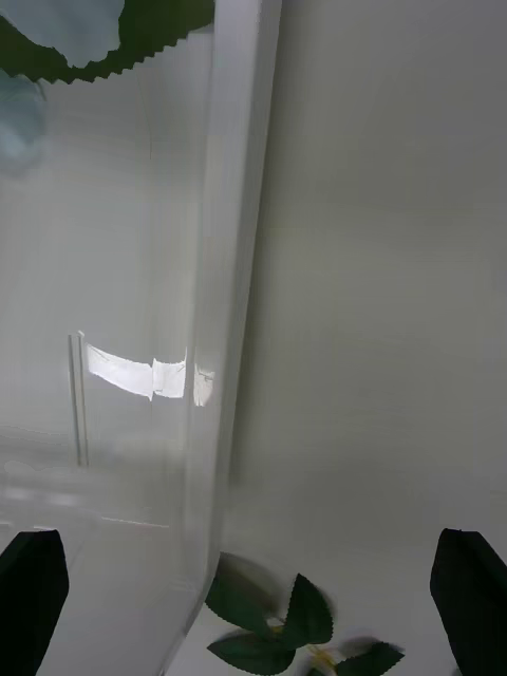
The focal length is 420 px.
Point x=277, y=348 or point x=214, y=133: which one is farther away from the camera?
point x=277, y=348
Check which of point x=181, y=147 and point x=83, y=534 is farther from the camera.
point x=83, y=534
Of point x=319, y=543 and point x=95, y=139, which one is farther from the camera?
point x=319, y=543
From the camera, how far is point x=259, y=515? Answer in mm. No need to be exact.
235 mm
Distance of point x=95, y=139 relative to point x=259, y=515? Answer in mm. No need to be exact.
203 mm
